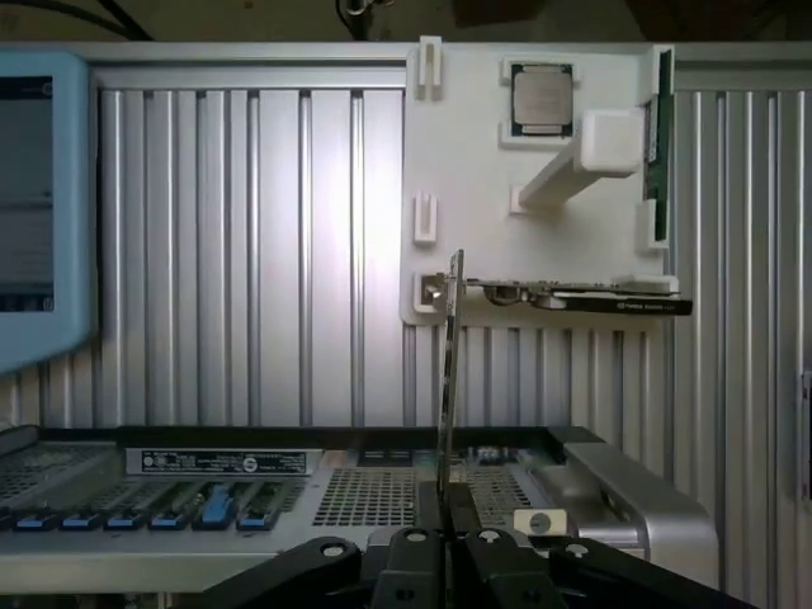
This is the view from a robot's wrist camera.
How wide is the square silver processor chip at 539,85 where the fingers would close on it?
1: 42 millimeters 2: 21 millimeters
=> 1: 42 millimeters
